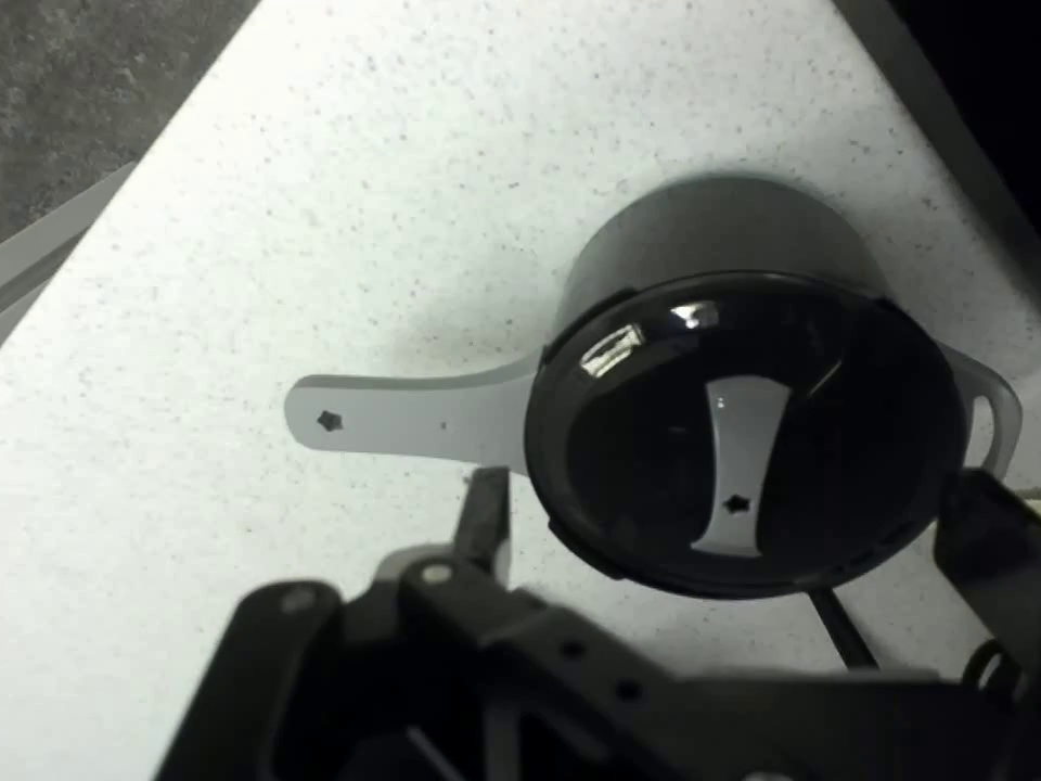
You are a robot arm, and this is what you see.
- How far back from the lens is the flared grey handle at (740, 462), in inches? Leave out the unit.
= 7.8
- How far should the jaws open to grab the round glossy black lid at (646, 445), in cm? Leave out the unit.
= 11.1
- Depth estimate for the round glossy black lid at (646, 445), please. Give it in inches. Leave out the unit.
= 7.9
